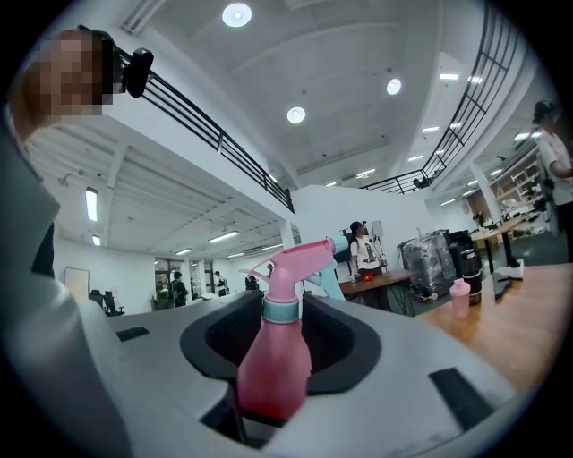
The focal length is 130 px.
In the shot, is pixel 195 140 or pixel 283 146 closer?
pixel 195 140

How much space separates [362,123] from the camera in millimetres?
3575

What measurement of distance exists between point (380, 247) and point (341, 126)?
3996mm

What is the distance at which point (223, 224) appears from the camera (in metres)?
3.083

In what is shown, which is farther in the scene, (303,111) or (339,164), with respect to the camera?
(339,164)

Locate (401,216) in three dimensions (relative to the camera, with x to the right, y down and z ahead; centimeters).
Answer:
(290.9, -26.4, 270.0)

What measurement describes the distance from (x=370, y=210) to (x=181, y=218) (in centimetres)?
441.8

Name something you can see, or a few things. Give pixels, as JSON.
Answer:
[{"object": "teal collar", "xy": [280, 311]}]

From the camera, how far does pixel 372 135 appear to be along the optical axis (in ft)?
13.051

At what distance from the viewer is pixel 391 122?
3.334 meters

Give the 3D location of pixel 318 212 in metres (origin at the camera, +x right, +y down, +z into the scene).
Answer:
(0.995, -0.409, 3.771)

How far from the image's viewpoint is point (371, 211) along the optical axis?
10.041 ft

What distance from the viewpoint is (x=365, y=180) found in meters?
6.286

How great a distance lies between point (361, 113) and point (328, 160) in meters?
2.218

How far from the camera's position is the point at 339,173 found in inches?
231.80

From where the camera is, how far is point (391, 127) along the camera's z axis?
349.9cm

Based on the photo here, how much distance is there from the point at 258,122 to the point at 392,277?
15.463ft

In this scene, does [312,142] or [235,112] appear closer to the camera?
[235,112]
